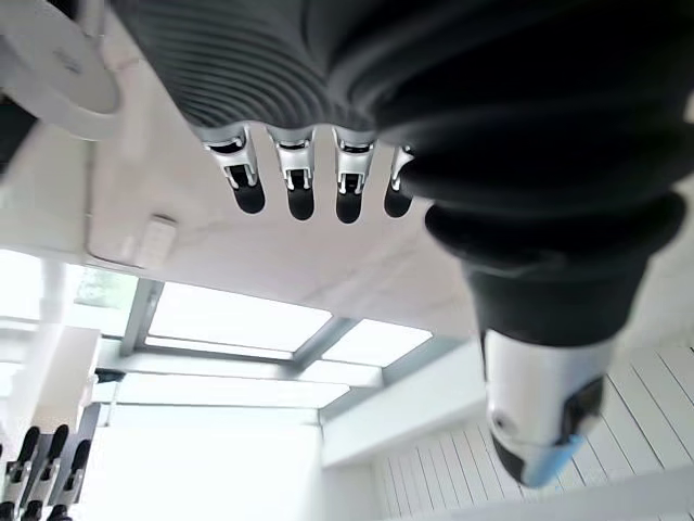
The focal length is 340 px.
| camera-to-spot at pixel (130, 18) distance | 6.5 cm |
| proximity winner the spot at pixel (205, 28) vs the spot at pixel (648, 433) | the spot at pixel (205, 28) |
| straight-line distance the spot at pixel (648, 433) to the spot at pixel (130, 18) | 210.7 cm |
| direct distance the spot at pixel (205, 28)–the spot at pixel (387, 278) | 106.8 cm |
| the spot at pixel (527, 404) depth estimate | 8.4 cm |
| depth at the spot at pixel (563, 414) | 8.2 cm |
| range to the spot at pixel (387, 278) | 112.3 cm |
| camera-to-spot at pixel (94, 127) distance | 38.9 cm |
